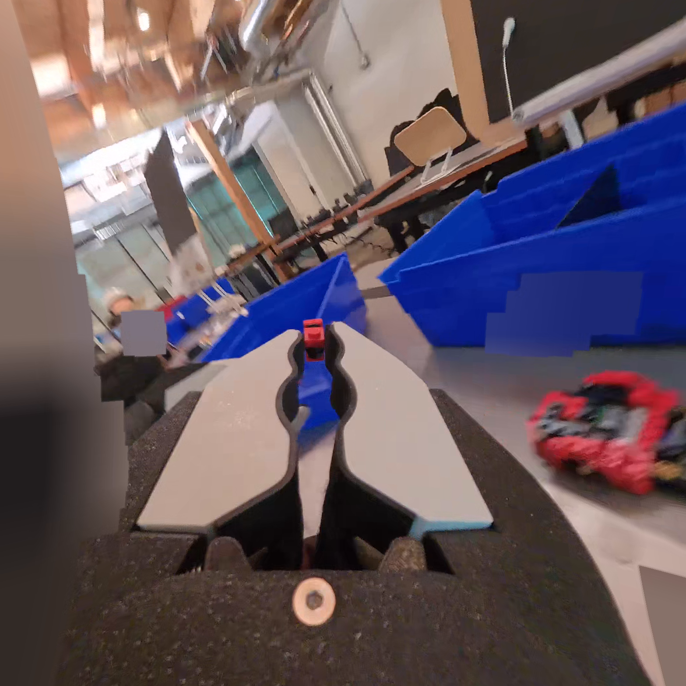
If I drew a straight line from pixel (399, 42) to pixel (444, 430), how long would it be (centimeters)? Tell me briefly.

Taking depth into account, pixel (399, 42) and pixel (444, 430) are 586.1 cm apart.

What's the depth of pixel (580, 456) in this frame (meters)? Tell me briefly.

Relative to the camera, pixel (580, 456) sits at a depth of 0.189 m.

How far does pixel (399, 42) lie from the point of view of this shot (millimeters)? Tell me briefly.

In camera coordinates, pixel (399, 42) has a depth of 4573 mm.

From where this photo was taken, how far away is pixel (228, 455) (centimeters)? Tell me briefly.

Seen from the camera, pixel (228, 455) lies at a depth of 7.4 cm.

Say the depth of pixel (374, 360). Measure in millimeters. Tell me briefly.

Pixel (374, 360) appears at a camera distance of 107 mm.

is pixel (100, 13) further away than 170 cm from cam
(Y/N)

Y

